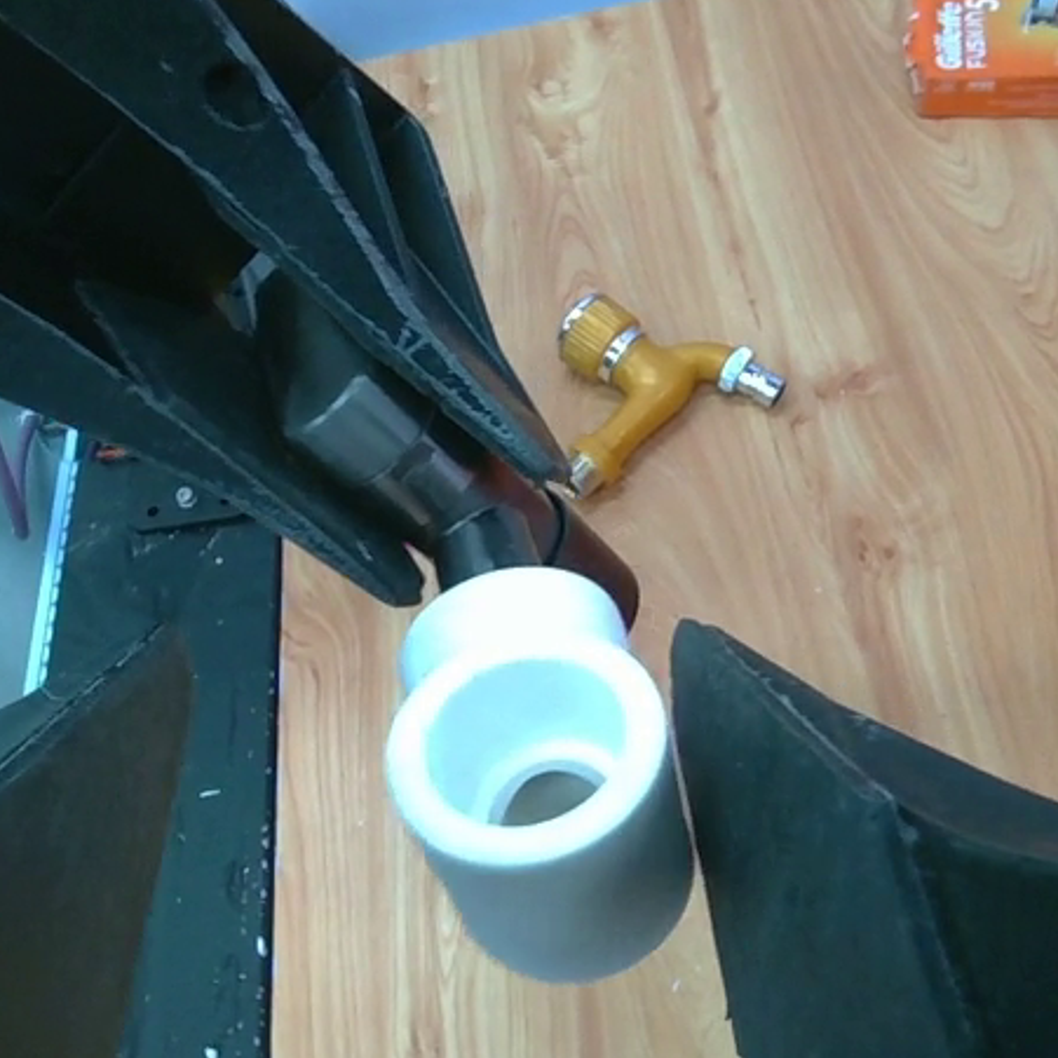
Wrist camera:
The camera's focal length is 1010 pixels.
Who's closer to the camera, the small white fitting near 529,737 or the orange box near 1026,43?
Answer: That's the small white fitting.
